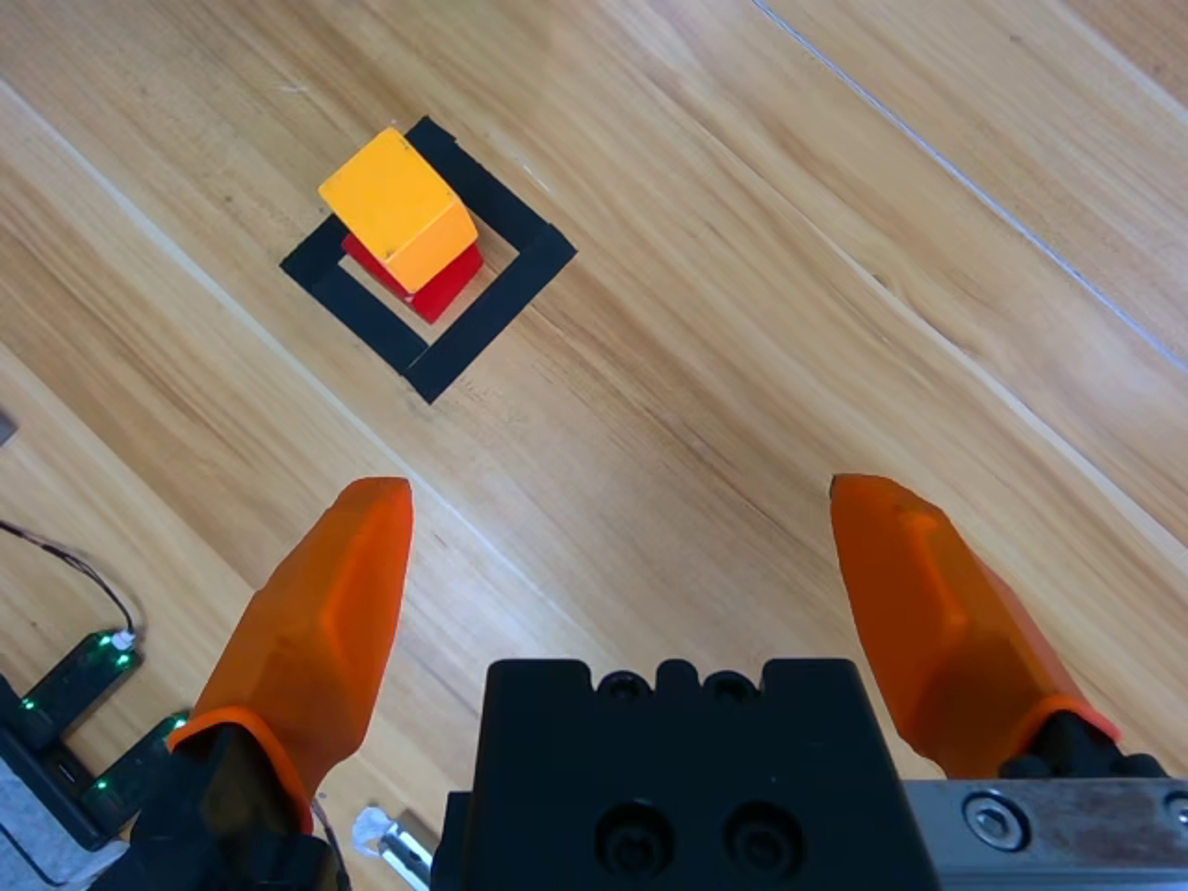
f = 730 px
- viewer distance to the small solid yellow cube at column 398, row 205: 27.0cm.
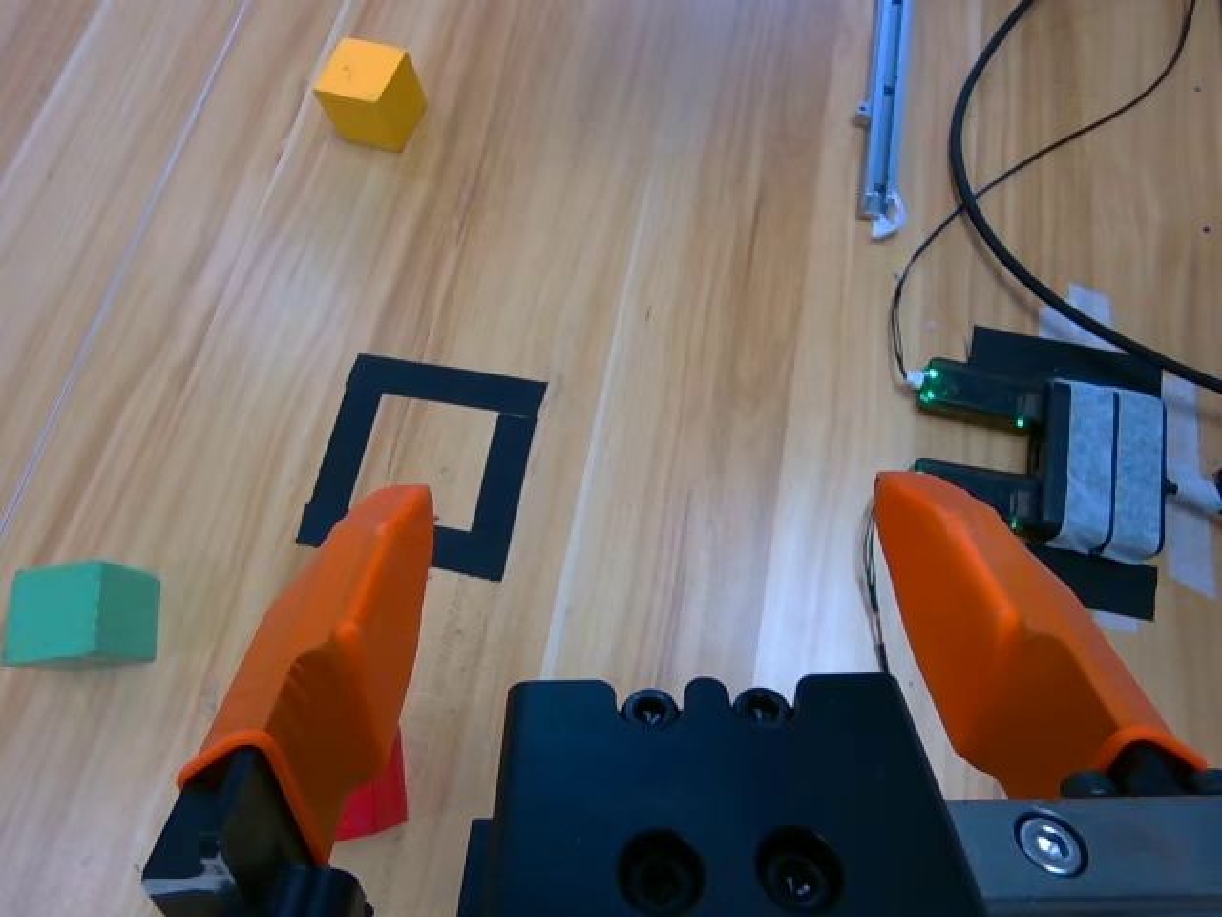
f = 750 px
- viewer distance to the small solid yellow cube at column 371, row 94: 39.8cm.
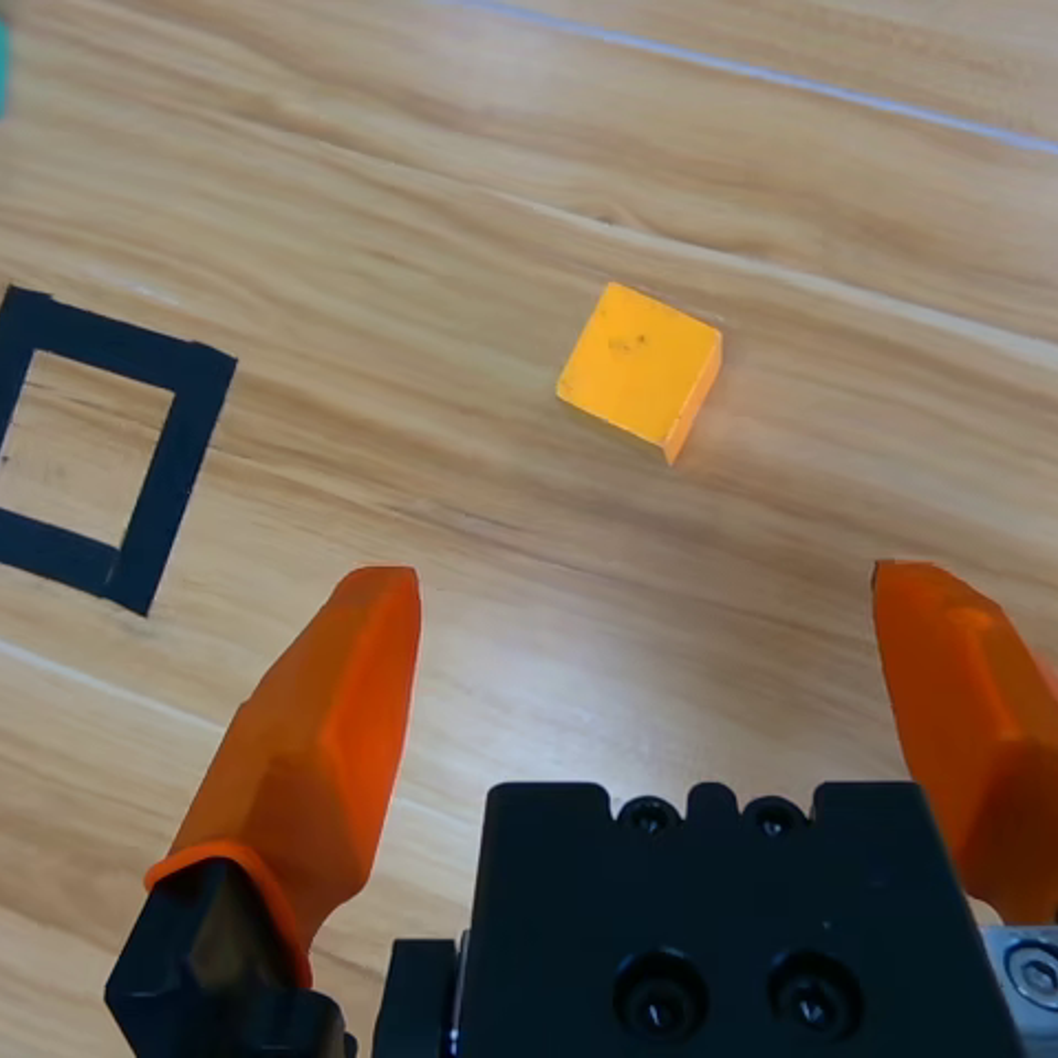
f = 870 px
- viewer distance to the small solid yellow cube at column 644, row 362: 26.4cm.
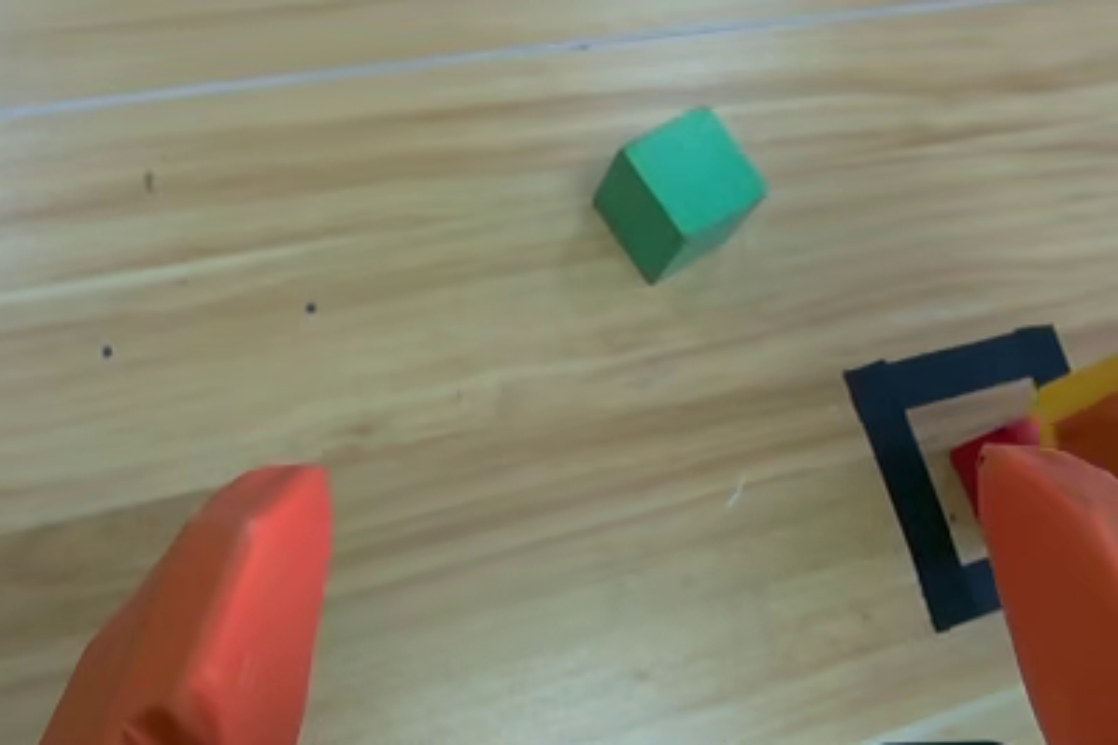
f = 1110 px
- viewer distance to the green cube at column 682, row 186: 38.2cm.
